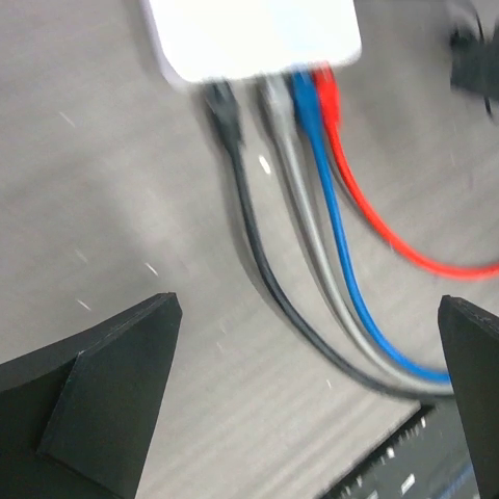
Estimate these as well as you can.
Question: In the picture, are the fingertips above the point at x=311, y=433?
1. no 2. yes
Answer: 2.

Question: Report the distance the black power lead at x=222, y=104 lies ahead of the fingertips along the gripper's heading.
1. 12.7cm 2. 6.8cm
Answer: 1.

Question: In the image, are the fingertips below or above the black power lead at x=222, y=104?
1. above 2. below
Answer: 2.

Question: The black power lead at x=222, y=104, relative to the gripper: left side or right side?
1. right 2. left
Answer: 2.

